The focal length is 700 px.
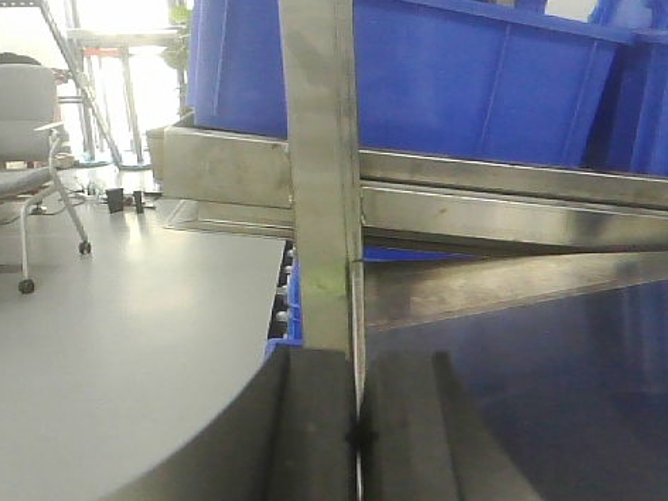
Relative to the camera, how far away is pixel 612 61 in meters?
0.749

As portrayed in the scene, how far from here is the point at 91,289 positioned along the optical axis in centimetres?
242.8

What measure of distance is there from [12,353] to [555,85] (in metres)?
1.733

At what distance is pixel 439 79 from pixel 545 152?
0.149 m

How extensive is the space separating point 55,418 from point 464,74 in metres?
1.325

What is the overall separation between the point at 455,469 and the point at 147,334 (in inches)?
81.28

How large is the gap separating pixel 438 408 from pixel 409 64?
66.5cm

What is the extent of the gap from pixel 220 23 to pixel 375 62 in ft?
0.528

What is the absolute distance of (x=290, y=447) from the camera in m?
0.089

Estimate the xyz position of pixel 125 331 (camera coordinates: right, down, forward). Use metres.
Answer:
(-0.617, 0.241, 2.087)

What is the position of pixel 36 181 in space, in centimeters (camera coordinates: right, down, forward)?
(-112.7, -26.1, 266.4)

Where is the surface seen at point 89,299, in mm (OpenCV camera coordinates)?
(-809, 162, 2340)

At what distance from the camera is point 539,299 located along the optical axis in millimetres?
560

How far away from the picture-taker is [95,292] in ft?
7.861

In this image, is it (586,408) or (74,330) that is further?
(74,330)

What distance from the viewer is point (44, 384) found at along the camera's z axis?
1.793 metres

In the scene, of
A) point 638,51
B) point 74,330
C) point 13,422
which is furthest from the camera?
point 74,330

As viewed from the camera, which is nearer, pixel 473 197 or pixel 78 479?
pixel 473 197

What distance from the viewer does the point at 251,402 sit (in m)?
0.096

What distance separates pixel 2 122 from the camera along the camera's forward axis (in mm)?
2719

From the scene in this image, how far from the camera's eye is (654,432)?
0.387 meters

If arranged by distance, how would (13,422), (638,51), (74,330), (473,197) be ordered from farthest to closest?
(74,330), (13,422), (638,51), (473,197)

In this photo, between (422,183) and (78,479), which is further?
(78,479)
